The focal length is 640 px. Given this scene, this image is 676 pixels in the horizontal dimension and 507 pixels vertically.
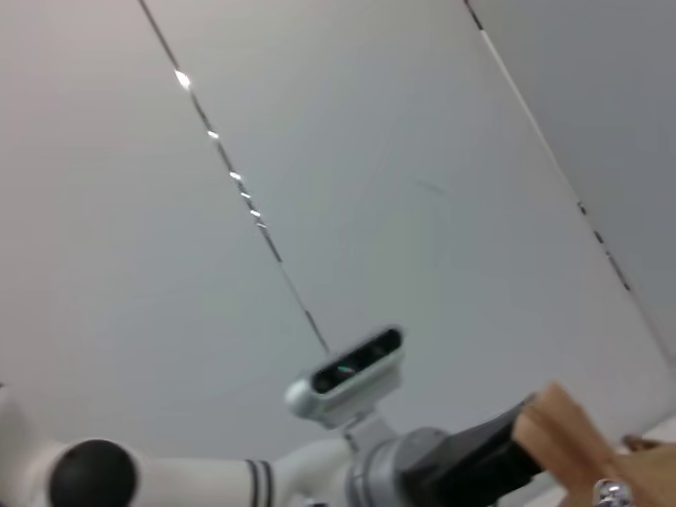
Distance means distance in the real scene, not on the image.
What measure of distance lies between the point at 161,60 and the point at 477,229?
1.647 ft

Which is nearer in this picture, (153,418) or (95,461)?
(95,461)

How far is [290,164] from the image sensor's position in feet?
2.943

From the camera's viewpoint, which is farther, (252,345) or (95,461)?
(252,345)

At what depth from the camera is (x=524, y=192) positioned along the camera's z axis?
0.918 meters

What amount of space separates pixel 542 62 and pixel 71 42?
0.641 m

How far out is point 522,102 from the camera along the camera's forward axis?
927mm

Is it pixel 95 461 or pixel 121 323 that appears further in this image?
pixel 121 323

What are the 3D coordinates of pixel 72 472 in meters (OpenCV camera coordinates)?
(-0.209, 0.167, 0.496)

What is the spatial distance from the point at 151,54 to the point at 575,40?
560mm

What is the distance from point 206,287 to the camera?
869 millimetres

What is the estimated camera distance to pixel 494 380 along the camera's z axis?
0.888 metres

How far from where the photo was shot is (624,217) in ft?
2.816

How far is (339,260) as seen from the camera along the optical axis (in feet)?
2.913

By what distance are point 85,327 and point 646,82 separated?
746 mm

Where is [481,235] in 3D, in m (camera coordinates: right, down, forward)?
(0.193, -0.028, 0.908)

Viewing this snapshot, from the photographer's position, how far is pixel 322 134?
90.5 cm

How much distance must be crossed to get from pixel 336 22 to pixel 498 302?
0.461m

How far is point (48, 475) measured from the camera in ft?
1.631

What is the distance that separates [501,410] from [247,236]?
0.423 metres

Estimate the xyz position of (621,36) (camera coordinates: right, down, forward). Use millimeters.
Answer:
(306, -242, 716)
